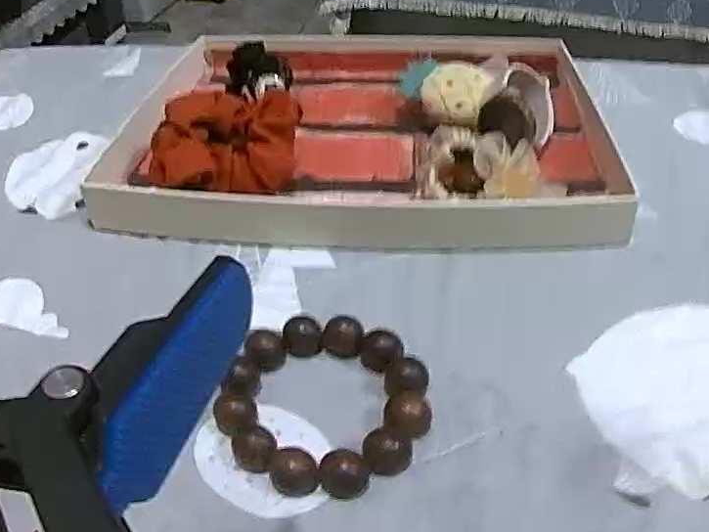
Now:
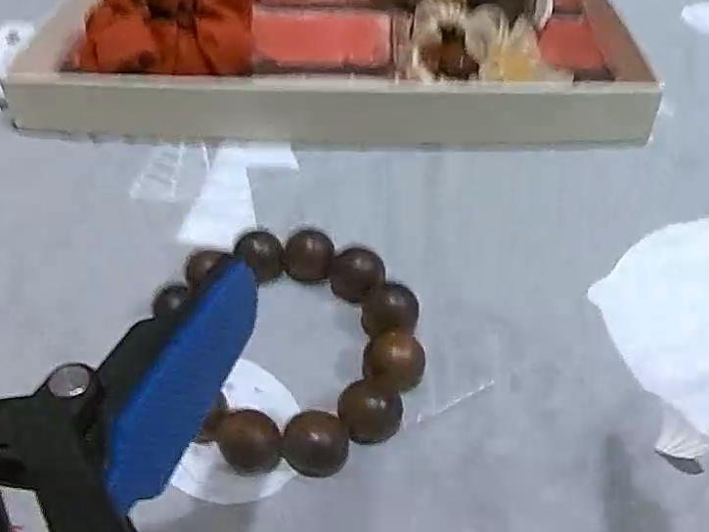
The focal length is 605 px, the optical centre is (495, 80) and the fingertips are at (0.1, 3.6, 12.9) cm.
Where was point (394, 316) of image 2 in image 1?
[408, 382]
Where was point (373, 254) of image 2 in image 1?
[393, 335]
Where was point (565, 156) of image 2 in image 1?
[555, 257]
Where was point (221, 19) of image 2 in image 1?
[268, 143]
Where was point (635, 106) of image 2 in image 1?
[617, 213]
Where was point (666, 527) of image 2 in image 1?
out of view
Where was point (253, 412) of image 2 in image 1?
[297, 449]
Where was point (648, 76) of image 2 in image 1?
[629, 188]
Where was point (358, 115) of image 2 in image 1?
[384, 223]
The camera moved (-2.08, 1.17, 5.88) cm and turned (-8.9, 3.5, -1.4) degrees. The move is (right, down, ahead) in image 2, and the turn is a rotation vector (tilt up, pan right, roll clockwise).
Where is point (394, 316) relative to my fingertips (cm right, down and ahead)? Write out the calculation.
In image 1: (408, 382)
Lens distortion: too large to triangulate
Depth ≈ 18.5 cm
Right of the camera ≈ -3.3 cm
Down from the camera ≈ 7.7 cm
From the fingertips = (right, down, depth) − fingertips = (-3.3, 7.7, 18.5) − (0.1, 3.6, 12.9) = (-3.4, 4.1, 5.6) cm
Would closing now pinch that exact spot? no
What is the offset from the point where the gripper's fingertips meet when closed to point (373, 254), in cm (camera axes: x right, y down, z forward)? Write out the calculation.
In image 1: (393, 335)
Lens distortion: too large to triangulate
Depth ≈ 20.5 cm
Right of the camera ≈ -4.3 cm
Down from the camera ≈ 6.2 cm
From the fingertips = (right, down, depth) − fingertips = (-4.3, 6.2, 20.5) − (0.1, 3.6, 12.9) = (-4.4, 2.6, 7.6) cm
Would closing now pinch that exact spot? no
